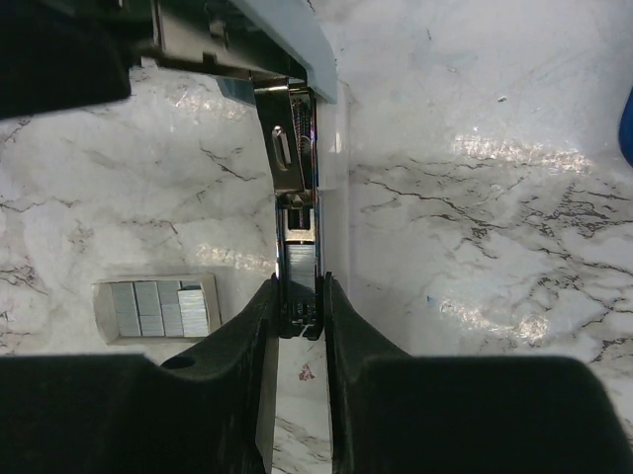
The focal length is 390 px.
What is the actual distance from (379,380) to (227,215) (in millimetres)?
148

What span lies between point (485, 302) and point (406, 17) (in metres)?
0.113

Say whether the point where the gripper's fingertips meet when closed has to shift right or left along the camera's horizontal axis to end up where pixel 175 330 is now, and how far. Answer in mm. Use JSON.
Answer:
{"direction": "left", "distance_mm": 62}

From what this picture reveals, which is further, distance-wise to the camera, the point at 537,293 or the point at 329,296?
the point at 537,293

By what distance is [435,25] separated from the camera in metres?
0.142

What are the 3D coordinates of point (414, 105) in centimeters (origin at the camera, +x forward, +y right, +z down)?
(14.8, 3.6, -5.1)

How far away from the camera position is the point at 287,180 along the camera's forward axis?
0.130 m

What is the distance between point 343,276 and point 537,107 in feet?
0.316

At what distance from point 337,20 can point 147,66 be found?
8.7 cm

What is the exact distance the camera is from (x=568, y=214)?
14.1cm

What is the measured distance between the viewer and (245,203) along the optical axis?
0.556ft

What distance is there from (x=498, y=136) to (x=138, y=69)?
155mm

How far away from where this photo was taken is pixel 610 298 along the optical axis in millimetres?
141

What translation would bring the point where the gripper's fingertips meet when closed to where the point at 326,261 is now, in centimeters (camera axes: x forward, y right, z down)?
(1.4, 0.9, -1.0)

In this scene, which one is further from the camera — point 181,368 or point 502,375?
point 181,368

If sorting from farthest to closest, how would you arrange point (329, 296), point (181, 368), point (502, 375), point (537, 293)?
point (537, 293)
point (329, 296)
point (181, 368)
point (502, 375)

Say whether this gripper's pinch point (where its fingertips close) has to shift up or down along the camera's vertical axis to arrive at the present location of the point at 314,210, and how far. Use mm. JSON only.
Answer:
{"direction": "up", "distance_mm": 29}

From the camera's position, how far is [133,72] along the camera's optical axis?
0.172m

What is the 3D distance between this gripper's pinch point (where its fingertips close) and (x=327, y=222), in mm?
31

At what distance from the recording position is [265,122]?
11.8 cm

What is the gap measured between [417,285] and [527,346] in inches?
1.89

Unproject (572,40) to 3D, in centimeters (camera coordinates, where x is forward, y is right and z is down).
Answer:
(13.3, 8.7, -6.9)

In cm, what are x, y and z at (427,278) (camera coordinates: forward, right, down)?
(15.6, 4.4, 1.6)

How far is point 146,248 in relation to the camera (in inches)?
7.27

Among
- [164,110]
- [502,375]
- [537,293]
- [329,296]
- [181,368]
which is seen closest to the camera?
[502,375]

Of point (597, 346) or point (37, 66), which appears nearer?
point (37, 66)

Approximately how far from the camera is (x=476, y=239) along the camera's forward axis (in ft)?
0.490
